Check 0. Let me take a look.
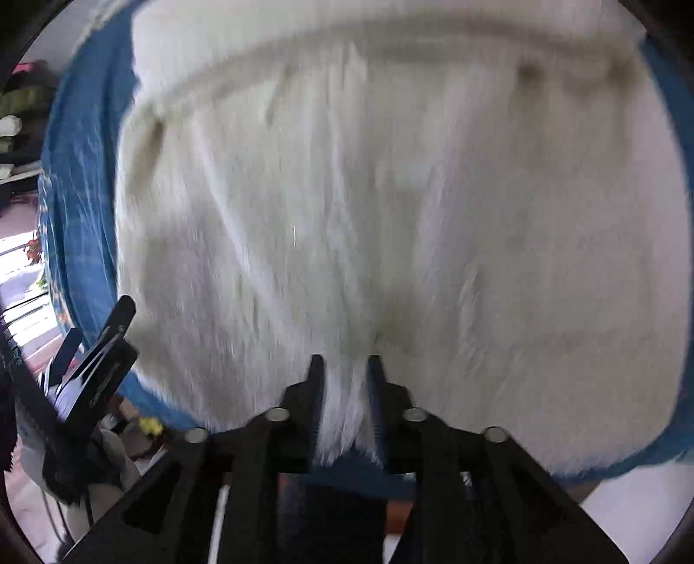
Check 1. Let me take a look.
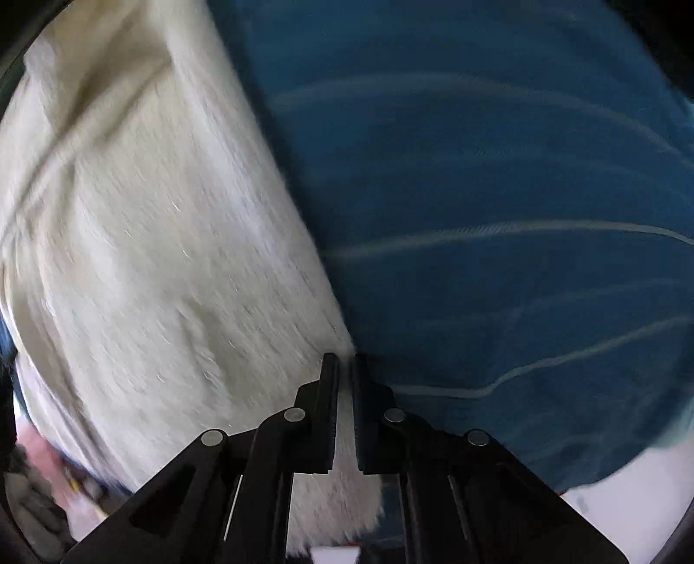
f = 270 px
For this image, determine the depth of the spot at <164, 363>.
10.7 cm.
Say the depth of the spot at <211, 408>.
11.2 cm.
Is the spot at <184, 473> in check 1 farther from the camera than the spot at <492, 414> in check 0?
No.
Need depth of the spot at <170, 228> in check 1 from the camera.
9.6 cm.
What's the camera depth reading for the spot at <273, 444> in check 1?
6.2 cm.
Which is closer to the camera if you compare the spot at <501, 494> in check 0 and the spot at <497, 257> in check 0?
The spot at <501, 494> in check 0.
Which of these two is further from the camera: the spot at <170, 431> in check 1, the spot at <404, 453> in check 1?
The spot at <170, 431> in check 1.
